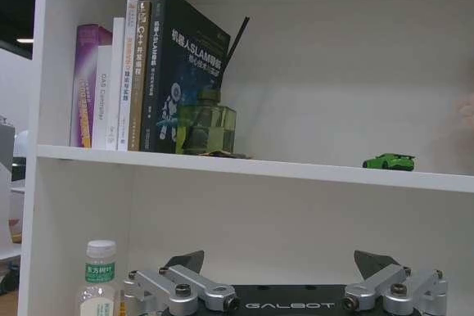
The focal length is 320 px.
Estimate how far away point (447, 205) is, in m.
0.560
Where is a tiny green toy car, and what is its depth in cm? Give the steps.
Location: (386, 161)
Endpoints: (367, 159), (413, 163)
Size in the image = sqrt((413 - 367)^2 + (163 - 159)^2) = 46 px
Real size ≈ 6.2 cm
Depth = focal length * real size / size in the image = 320 * 6.2 / 46 = 43.1 cm
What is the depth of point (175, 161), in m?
0.420
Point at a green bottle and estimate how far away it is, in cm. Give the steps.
Location: (206, 123)
Endpoints: (178, 122), (235, 122)
Size in the image = 235 - 178 = 57 px
Real size ≈ 9.5 cm
Depth = focal length * real size / size in the image = 320 * 9.5 / 57 = 53.3 cm
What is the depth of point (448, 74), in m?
0.556
